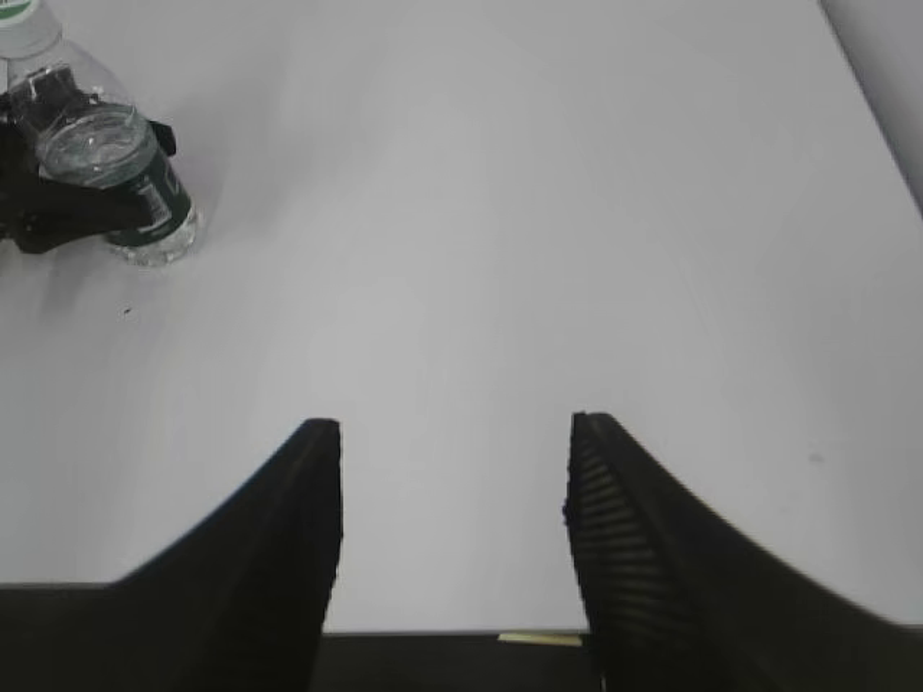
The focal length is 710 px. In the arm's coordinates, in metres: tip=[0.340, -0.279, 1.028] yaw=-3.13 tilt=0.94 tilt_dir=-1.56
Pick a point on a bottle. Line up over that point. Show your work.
Bottle: pixel (91, 140)
Spot straight below the gripper: (456, 633)
Gap right in the picture ≈ -0.199 m
Gap up in the picture ≈ 0.248 m
Picture right, in the arm's axes = (cos(yaw), sin(yaw)) = (cos(-3.13), sin(-3.13)) = (-1.000, -0.012)
Picture up, in the arm's axes = (-sin(yaw), cos(yaw)) = (0.012, -1.000)
Move = gap right · picture right + gap up · picture up = -0.199 · (-1.000, -0.012) + 0.248 · (0.012, -1.000) = (0.202, -0.246) m
Goal = tip + move = (0.340, -0.279) + (0.202, -0.246) = (0.542, -0.525) m
Length of the move = √(0.202² + (-0.246)²) = 0.318 m
Lined up before the move (within 0.02 m)? 0.318 ≥ 0.02, so no
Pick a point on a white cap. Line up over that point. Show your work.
White cap: pixel (31, 29)
Spot straight below the gripper: (456, 633)
Gap right in the picture ≈ -0.218 m
Gap up in the picture ≈ 0.282 m
Picture right, in the arm's axes = (cos(yaw), sin(yaw)) = (cos(-3.13), sin(-3.13)) = (-1.000, -0.012)
Picture up, in the arm's axes = (-sin(yaw), cos(yaw)) = (0.012, -1.000)
Move = gap right · picture right + gap up · picture up = -0.218 · (-1.000, -0.012) + 0.282 · (0.012, -1.000) = (0.221, -0.279) m
Goal = tip + move = (0.340, -0.279) + (0.221, -0.279) = (0.561, -0.558) m
Length of the move = √(0.221² + (-0.279)²) = 0.356 m
Lined up before the move (within 0.02 m)? 0.356 ≥ 0.02, so no
